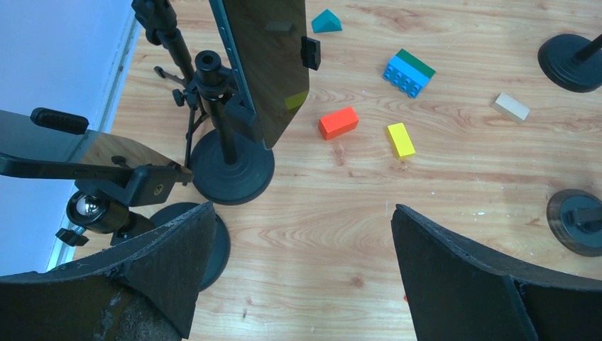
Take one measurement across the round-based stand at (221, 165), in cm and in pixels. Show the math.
Actual size ≈ 10.9 cm
Edges: (191, 153), (267, 185)
Size in the image = √((267 - 191)² + (185 - 153)²) = 82 px
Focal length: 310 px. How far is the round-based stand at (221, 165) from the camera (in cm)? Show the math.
Depth = focal length · actual size / size in the image = 310 · 10.9 / 82 = 41.2 cm
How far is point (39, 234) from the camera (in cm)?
37.6
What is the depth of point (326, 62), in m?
0.490
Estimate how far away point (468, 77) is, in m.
0.497
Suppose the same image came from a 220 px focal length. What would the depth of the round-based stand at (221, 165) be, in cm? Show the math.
Depth = focal length · actual size / size in the image = 220 · 10.9 / 82 = 29.2 cm
